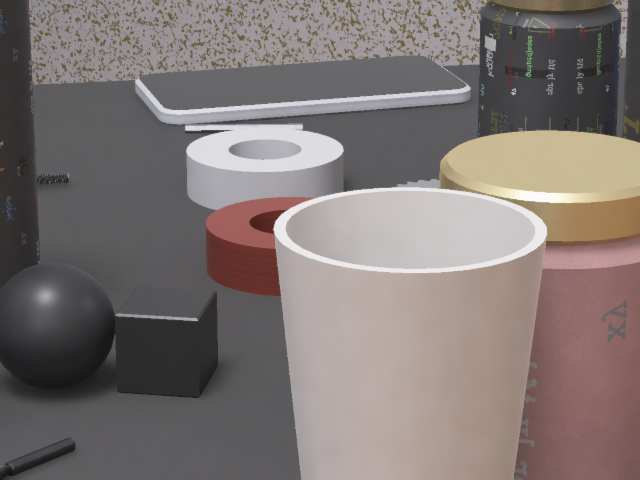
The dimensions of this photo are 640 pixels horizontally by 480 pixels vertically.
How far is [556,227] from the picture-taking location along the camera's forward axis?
0.599 m

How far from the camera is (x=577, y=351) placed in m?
0.608

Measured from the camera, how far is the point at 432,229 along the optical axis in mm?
605

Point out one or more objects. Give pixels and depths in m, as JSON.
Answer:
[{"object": "block", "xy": [166, 342], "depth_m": 0.741}]

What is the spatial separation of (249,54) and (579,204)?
3314 millimetres

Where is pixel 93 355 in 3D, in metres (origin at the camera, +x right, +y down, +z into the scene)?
(-0.076, 0.039, 0.740)

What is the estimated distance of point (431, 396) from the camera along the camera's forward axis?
0.554 meters

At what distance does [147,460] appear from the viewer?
698 millimetres

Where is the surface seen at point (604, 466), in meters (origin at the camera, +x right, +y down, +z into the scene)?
(0.080, 0.064, 0.621)

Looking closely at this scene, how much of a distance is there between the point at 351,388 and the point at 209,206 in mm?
397

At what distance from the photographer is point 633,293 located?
0.607 metres

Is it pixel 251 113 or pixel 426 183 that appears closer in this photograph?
pixel 426 183

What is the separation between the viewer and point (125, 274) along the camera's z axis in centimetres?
86.6

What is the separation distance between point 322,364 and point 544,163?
0.344 ft

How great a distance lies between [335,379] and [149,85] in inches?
22.52

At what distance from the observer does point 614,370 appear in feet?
2.009

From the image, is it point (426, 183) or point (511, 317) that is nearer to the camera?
point (511, 317)

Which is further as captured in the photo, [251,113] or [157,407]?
[251,113]
